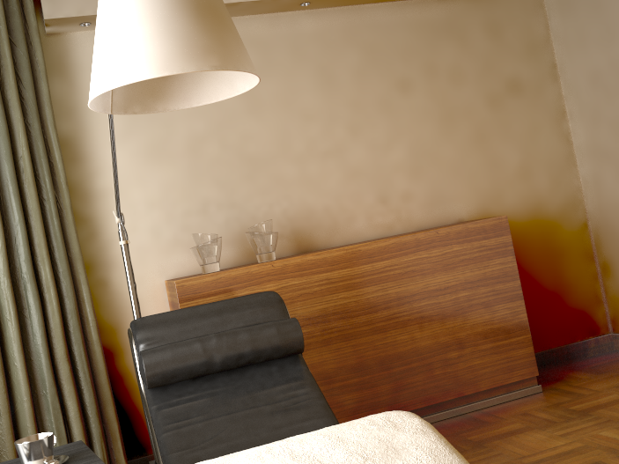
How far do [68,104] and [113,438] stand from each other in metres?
1.57

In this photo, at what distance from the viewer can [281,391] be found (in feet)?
8.74

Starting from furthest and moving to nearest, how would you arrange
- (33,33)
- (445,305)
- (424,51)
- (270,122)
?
(424,51)
(270,122)
(445,305)
(33,33)

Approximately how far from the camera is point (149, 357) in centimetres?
263

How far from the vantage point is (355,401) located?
3599 millimetres

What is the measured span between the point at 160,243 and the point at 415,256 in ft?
4.07

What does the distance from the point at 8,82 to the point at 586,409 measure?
2887 mm

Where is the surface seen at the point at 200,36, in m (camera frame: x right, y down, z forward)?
(-0.26, -0.47, 1.87)

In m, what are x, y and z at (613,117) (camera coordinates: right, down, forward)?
(1.65, -0.62, 4.16)

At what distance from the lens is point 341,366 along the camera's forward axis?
3590 millimetres

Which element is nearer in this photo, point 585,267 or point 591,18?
point 591,18

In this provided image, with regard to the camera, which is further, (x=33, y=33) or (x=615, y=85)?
(x=615, y=85)

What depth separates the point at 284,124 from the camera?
4.04 m

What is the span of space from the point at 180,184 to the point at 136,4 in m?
2.04

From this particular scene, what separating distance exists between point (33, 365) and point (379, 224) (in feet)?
6.10

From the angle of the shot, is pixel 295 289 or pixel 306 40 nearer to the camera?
pixel 295 289

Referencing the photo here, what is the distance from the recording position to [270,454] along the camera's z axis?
1.78 metres

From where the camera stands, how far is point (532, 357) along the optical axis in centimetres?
387

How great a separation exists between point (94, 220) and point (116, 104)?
1.69 meters

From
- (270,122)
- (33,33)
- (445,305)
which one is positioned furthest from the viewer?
(270,122)

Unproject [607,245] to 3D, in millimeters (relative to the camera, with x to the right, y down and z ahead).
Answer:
(1698, 75, 4411)

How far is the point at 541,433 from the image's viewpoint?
10.6 ft

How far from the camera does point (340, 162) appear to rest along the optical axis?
4.11 meters
